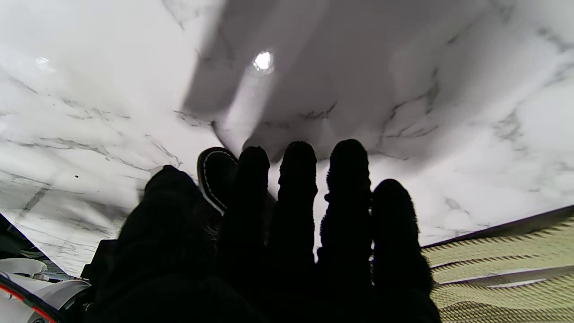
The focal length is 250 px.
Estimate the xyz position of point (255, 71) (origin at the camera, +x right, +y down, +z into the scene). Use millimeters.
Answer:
(-11, -41, 101)

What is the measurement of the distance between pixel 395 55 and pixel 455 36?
0.018 metres

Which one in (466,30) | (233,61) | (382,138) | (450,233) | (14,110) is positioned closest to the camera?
(466,30)

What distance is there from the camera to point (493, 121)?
0.102m

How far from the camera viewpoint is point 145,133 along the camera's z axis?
14.2 centimetres

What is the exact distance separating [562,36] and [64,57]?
189mm

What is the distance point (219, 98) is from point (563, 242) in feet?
0.723

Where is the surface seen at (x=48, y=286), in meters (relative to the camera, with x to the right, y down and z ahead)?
(-0.215, 0.106, 0.222)

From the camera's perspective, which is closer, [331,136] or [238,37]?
[238,37]

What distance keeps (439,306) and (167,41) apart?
37.8 cm

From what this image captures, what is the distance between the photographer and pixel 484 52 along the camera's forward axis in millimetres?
82

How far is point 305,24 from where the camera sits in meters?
0.083

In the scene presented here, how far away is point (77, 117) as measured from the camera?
140 millimetres

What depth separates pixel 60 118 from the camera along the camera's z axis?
0.143 m

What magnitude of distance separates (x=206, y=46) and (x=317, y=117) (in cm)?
5.5

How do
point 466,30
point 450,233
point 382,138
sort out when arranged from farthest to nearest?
point 450,233, point 382,138, point 466,30

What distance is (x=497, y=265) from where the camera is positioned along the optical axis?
20.6 cm

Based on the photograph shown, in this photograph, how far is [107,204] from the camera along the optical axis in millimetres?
238

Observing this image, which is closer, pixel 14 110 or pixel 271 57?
pixel 271 57

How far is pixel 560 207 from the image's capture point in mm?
140

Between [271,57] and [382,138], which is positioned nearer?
[271,57]

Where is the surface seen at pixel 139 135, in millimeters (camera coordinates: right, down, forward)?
(-85, -22, 145)

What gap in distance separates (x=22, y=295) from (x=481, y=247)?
1.219 feet
